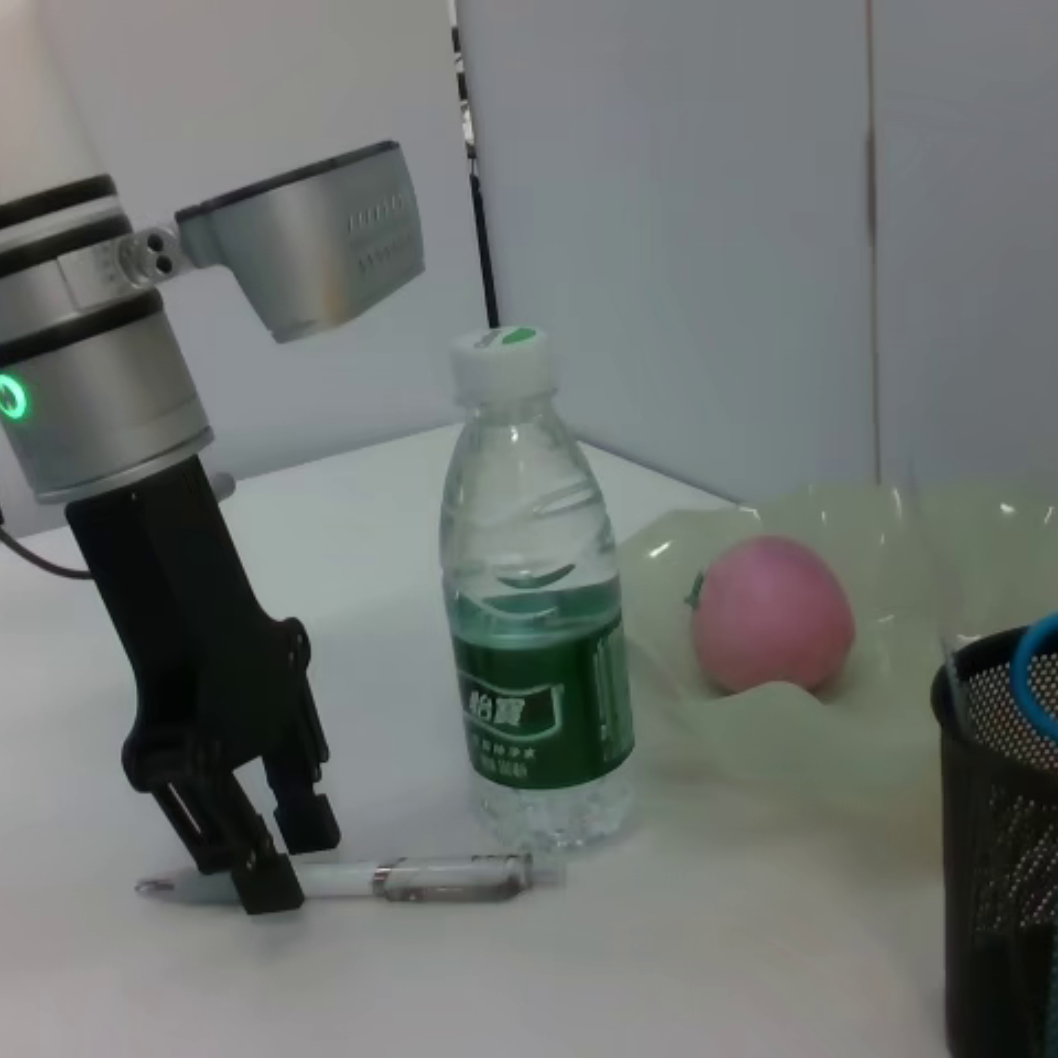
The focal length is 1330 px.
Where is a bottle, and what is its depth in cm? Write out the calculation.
Location: (523, 527)
Endpoints: (501, 328), (562, 847)
Apparent size = sqrt((562 - 501)^2 + (847 - 328)^2) = 523 px
Physical size ≈ 18.4 cm
Depth = focal length * physical size / apparent size = 1330 * 18.4 / 523 = 46.8 cm
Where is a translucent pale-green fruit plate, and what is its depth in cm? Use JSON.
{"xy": [975, 563], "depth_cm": 57.0}
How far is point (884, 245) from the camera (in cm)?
59.8
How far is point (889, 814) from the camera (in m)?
0.46
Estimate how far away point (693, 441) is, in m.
0.79
